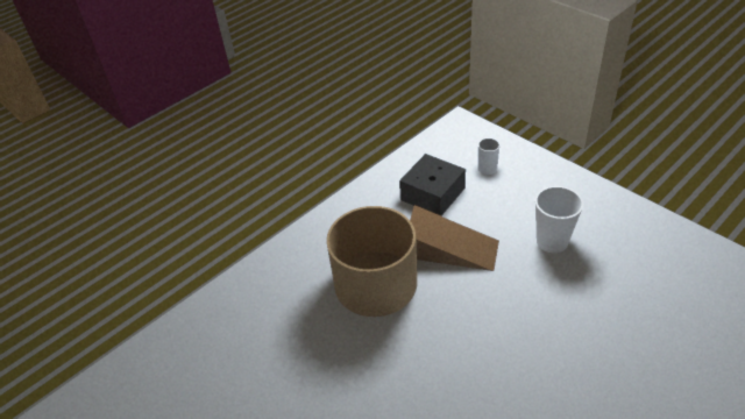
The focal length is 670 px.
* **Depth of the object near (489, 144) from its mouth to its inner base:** 1.9 in
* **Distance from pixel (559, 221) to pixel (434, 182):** 9.0 in
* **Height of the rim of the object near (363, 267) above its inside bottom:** 4.0 in
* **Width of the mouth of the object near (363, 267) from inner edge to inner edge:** 4.8 in
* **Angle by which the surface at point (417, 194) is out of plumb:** 1 deg
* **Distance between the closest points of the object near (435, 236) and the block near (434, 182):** 1.3 in
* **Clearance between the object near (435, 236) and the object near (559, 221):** 2.3 in
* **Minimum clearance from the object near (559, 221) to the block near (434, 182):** 5.9 in
